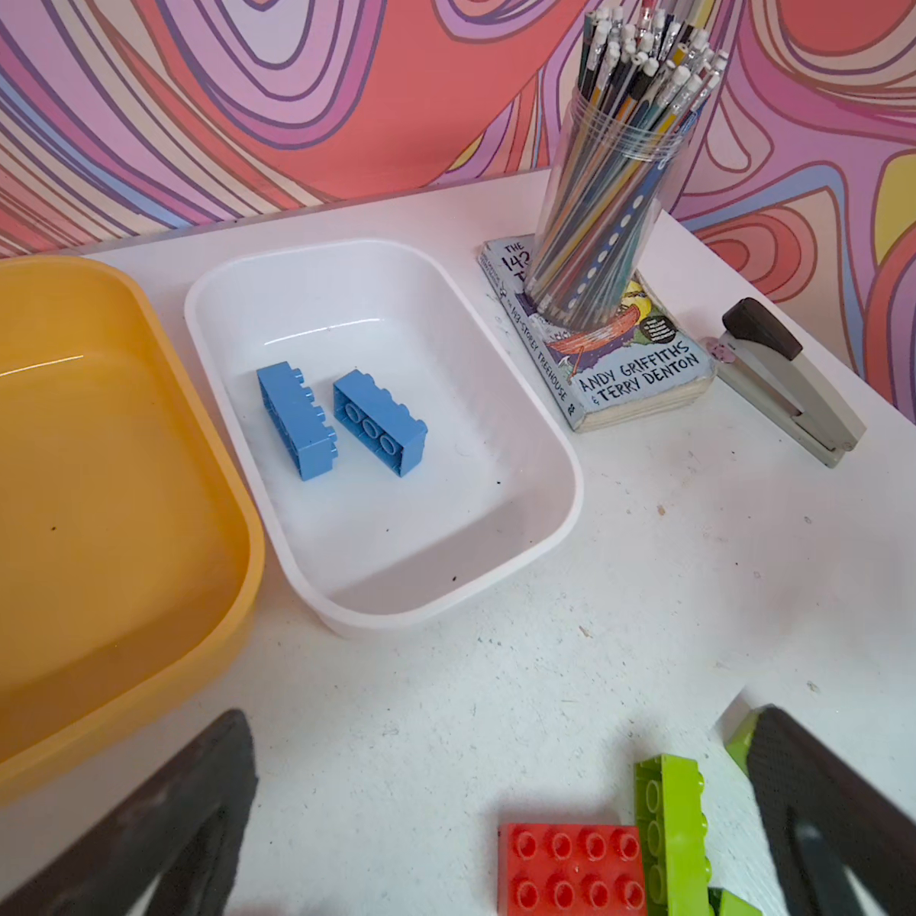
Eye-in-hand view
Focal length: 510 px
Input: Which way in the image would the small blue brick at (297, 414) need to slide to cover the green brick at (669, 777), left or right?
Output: right
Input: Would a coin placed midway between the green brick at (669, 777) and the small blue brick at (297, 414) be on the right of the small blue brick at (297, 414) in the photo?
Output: yes
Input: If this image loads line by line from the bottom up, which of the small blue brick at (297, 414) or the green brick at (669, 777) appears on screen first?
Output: the green brick
